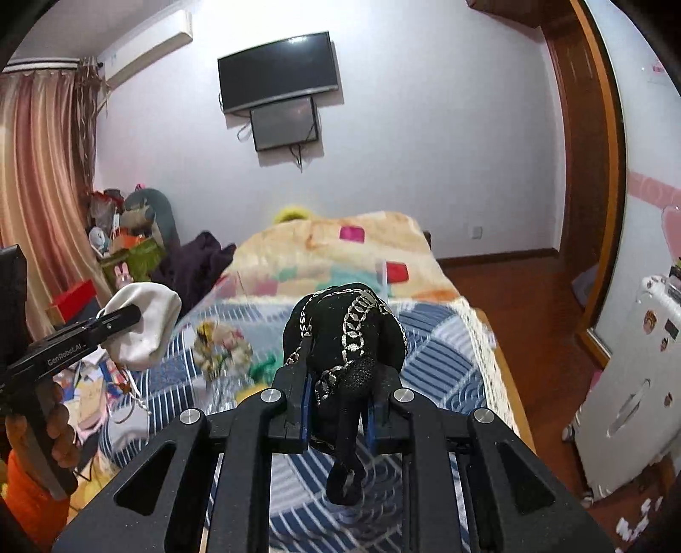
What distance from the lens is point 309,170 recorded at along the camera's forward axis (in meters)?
1.519

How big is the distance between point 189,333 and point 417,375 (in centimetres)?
36.4

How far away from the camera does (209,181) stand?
154.3 centimetres

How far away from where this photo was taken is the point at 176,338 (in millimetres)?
391

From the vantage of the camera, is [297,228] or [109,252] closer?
[297,228]

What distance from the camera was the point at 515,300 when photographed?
4.330 feet

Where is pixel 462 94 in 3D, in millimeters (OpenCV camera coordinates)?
(837, -1216, 1212)

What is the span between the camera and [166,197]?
1.577 m

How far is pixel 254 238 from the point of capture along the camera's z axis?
97.9 centimetres

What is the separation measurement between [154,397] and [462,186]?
1.840 metres

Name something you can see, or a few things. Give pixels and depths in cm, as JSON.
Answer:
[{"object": "black pouch", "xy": [345, 336], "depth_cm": 9.8}, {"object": "bed", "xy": [447, 340], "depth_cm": 29.3}]

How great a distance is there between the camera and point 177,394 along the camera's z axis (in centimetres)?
27.7

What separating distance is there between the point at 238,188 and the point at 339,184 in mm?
659

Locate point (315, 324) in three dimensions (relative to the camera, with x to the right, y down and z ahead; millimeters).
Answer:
(-7, 17, 109)

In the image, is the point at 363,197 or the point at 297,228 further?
the point at 363,197

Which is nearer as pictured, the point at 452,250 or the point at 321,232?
the point at 321,232

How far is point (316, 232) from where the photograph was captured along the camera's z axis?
89.9 cm

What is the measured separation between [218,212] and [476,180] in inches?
69.41
